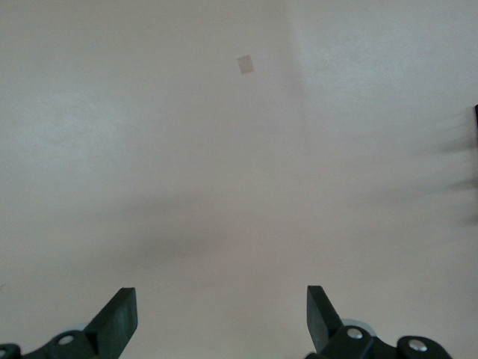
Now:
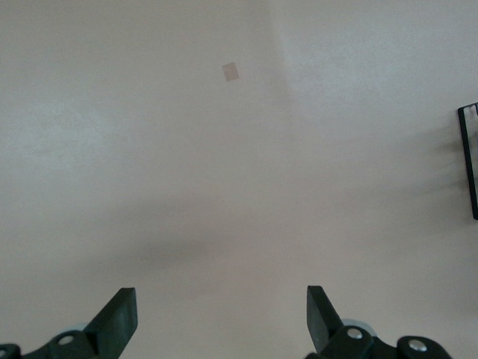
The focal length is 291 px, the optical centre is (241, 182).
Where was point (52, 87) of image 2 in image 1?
[68, 77]
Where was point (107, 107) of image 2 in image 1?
[122, 98]
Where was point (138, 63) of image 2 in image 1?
[153, 54]
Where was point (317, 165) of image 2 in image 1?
[330, 160]
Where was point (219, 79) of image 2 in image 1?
[234, 72]
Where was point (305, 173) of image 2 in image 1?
[317, 168]
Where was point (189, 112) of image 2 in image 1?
[203, 104]
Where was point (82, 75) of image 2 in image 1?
[98, 66]
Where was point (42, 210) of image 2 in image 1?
[56, 199]
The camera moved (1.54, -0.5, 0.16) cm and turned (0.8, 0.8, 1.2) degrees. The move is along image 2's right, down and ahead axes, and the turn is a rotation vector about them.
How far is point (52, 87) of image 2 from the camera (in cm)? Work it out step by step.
Match in image 1: (68, 77)
Lens distortion: small
Without the rotation = (68, 77) rotated by (-0.8, -0.8, -1.2) degrees = (61, 84)
Disparity in x = 61 - 52 = 9 px, too small to triangulate
Depth ~ 52.7 cm
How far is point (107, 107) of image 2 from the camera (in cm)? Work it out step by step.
Match in image 1: (122, 98)
Lens distortion: small
Without the rotation = (122, 98) rotated by (-0.8, -0.8, -1.2) degrees = (116, 104)
Disparity in x = 116 - 107 = 9 px, too small to triangulate
Depth ~ 53.3 cm
